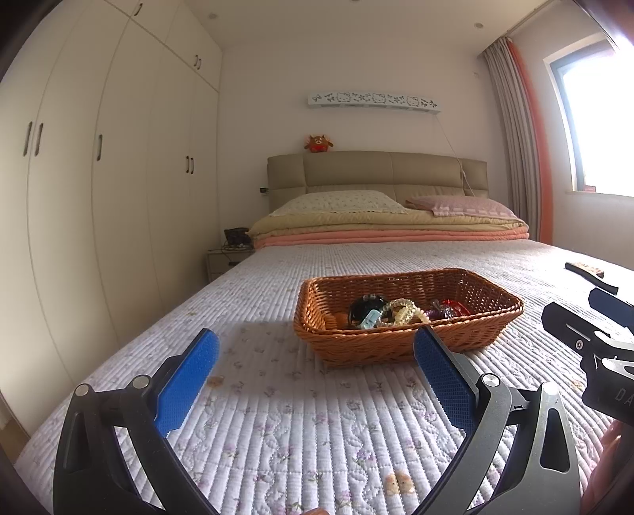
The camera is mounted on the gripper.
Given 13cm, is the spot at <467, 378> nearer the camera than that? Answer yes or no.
Yes
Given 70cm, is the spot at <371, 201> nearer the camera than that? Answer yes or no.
No
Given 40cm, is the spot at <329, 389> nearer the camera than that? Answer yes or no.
Yes
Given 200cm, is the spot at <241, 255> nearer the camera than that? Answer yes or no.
Yes
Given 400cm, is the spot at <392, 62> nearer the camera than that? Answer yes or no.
Yes
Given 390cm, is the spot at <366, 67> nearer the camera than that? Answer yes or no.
Yes
